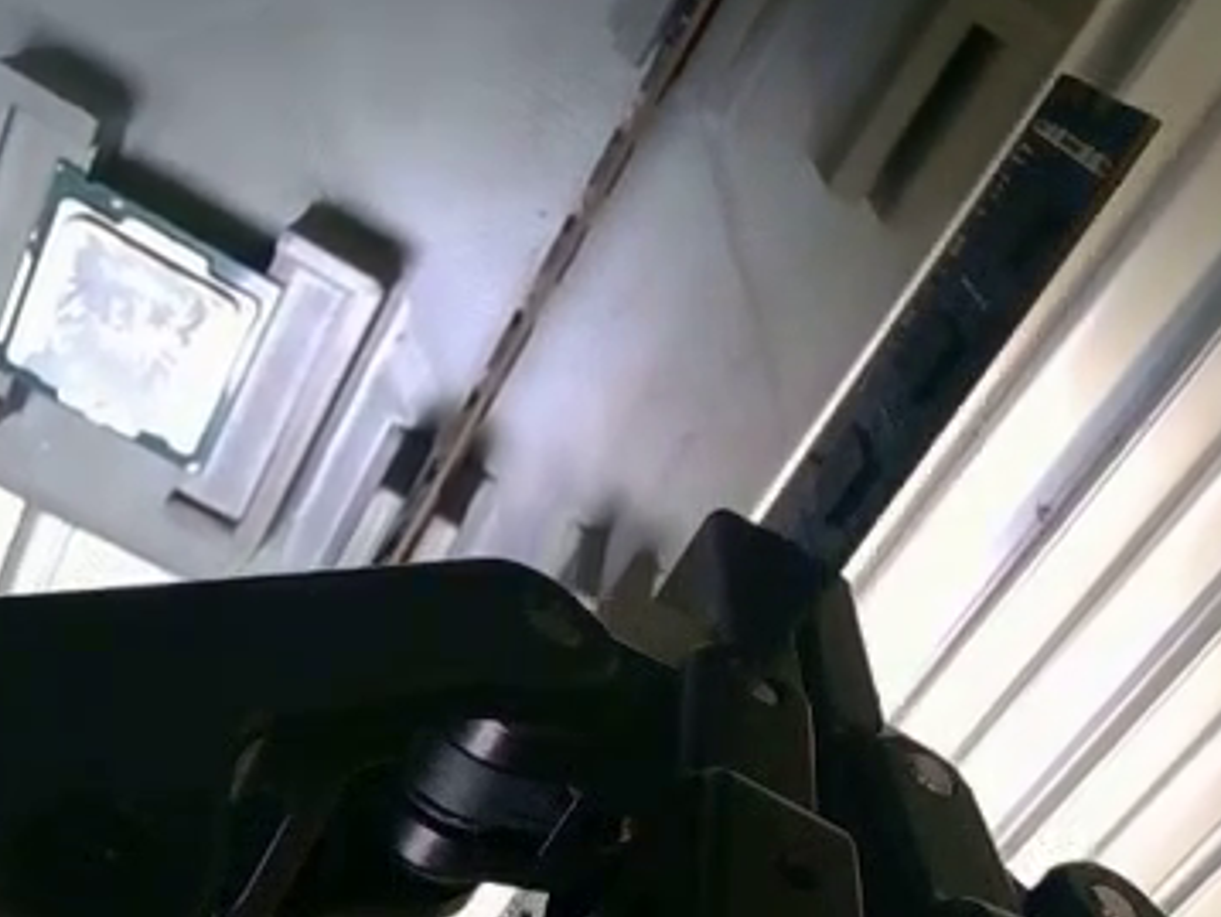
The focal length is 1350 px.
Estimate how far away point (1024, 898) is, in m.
0.116
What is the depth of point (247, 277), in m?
0.211
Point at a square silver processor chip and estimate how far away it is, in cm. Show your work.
Location: (134, 325)
Opposite edges: (26, 271), (240, 378)
Size in the image = sqrt((240 - 26)^2 + (378 - 271)^2) = 239 px
Real size: about 3.6 cm
Distance from the camera = focal length * real size / size in the image = 1350 * 3.6 / 239 = 20.3 cm
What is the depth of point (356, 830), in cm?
10.1
